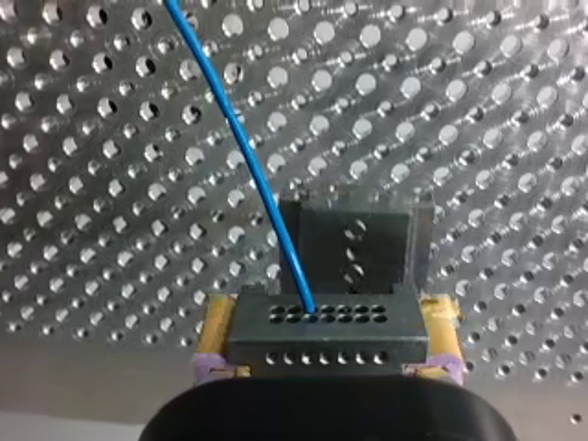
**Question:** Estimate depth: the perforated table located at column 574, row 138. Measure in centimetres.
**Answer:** 24.8 cm

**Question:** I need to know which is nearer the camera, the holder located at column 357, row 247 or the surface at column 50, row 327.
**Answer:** the holder located at column 357, row 247

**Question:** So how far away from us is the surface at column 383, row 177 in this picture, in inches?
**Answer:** 10.4 in

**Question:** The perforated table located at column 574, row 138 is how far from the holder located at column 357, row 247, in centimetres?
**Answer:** 15.7 cm

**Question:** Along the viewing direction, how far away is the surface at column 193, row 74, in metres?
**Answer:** 0.258 m

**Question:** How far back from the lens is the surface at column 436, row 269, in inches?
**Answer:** 11.1 in

